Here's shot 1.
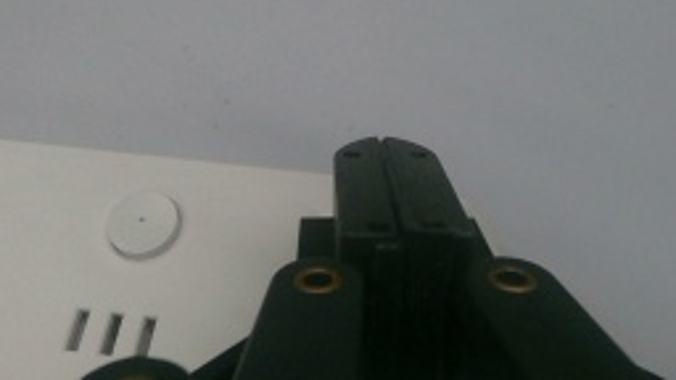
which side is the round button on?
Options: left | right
left
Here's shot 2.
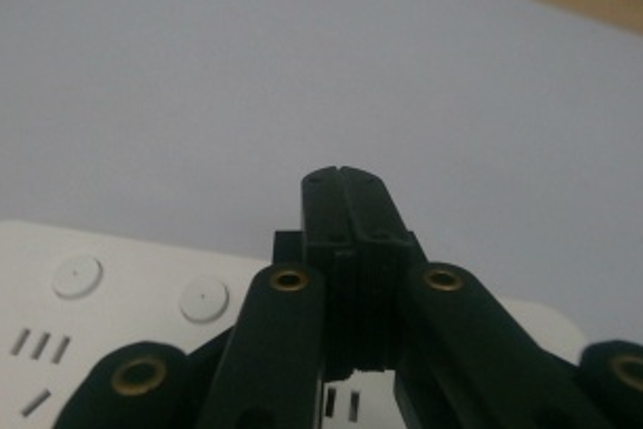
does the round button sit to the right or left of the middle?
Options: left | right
left
